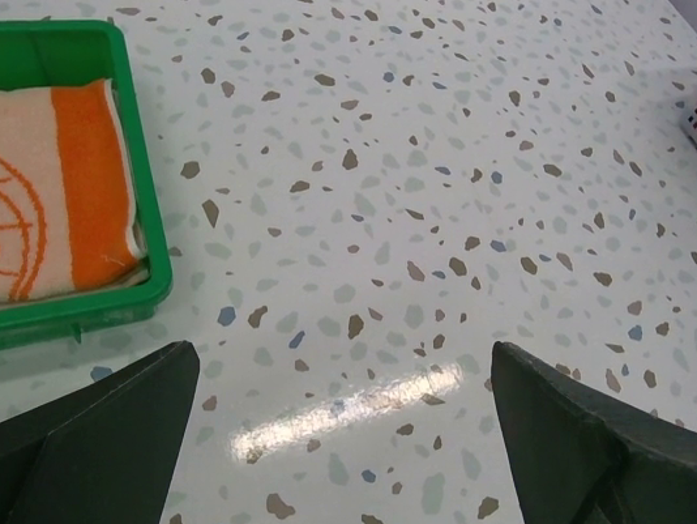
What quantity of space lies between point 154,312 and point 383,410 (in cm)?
17.6

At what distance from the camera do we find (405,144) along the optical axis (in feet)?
1.626

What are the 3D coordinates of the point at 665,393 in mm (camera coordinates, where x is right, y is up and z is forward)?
(271, -113, 419)

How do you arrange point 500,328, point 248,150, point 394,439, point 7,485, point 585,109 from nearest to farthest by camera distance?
point 7,485, point 394,439, point 500,328, point 248,150, point 585,109

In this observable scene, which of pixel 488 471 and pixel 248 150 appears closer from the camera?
pixel 488 471

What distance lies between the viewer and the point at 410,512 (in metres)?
0.333

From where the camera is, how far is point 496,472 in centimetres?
35.7

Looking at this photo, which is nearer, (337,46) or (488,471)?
(488,471)

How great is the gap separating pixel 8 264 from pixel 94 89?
0.159 meters

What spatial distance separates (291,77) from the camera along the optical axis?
0.507m

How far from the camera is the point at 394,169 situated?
18.81 inches

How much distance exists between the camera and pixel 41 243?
0.345 meters

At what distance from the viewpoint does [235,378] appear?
35.3 centimetres

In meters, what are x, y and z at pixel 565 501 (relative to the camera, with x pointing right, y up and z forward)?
(0.041, -0.045, 0.093)

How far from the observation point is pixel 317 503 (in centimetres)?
32.4

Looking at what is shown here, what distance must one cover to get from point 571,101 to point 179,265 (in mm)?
479

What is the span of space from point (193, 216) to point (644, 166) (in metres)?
0.487

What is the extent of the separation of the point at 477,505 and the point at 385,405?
0.092m

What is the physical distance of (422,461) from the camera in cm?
35.1

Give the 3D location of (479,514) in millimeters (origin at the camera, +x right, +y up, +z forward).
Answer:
(90, -173, 341)

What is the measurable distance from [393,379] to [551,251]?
0.207m

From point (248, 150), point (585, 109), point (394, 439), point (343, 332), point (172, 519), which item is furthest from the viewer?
point (585, 109)
